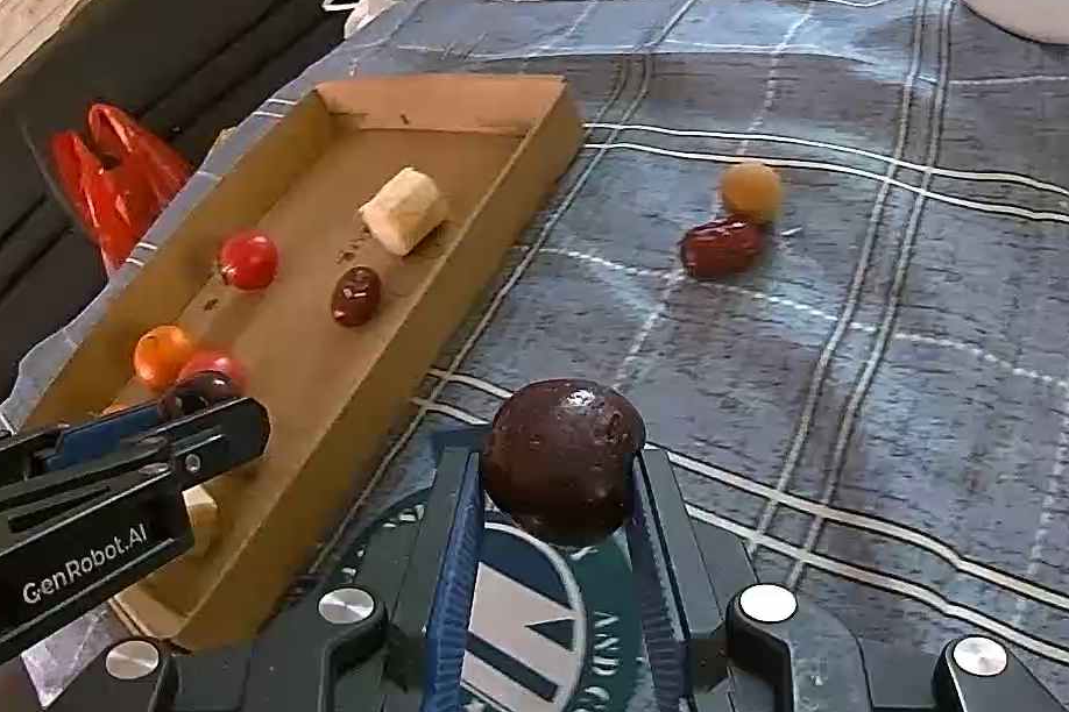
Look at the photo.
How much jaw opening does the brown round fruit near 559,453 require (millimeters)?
24 mm, roughly.
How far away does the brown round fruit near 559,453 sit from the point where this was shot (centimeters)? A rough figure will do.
Around 11 cm.
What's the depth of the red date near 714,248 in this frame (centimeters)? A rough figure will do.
Somewhere near 26 cm.
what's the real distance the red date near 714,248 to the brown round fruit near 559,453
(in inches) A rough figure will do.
My estimate is 7 in.
